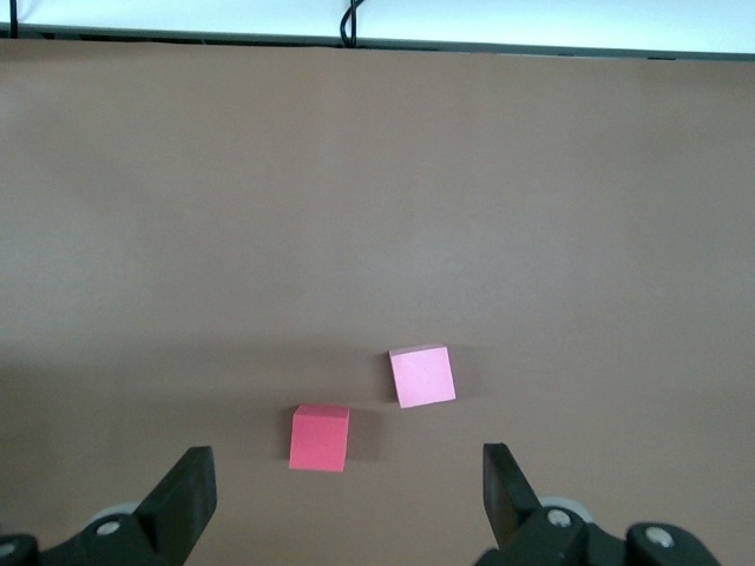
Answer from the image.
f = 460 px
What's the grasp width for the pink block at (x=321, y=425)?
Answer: 6.1 cm
